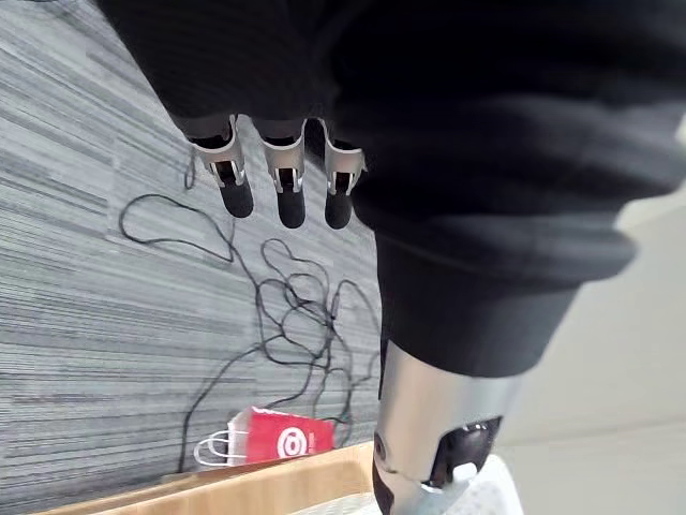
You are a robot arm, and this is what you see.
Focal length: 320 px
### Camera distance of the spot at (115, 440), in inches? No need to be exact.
Around 23 in

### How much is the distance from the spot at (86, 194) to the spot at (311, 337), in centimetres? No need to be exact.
Around 73 cm

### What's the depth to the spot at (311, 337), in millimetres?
Around 1131 mm

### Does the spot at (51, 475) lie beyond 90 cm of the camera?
No

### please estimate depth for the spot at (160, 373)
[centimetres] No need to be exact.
Around 68 cm

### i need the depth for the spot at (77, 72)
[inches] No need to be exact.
Around 32 in

